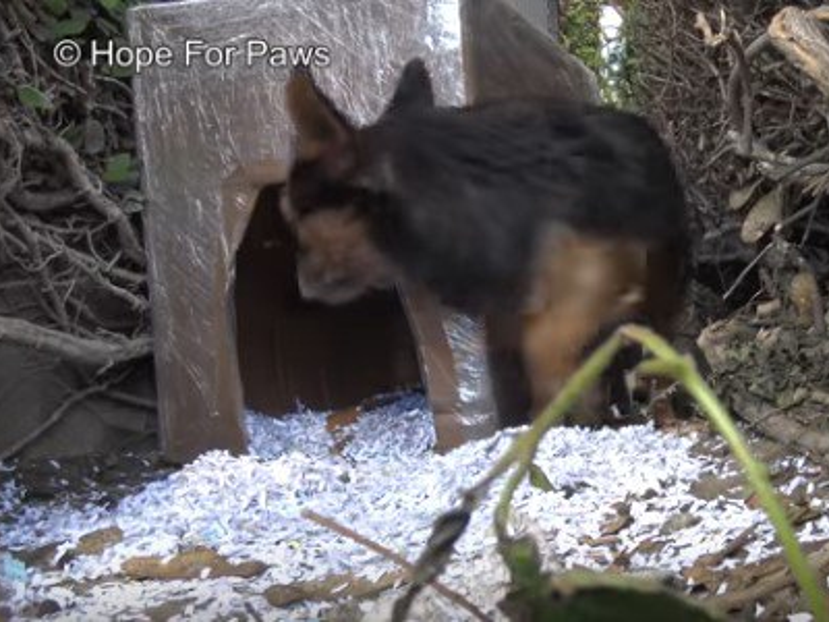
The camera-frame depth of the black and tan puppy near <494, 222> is 1.91 meters.
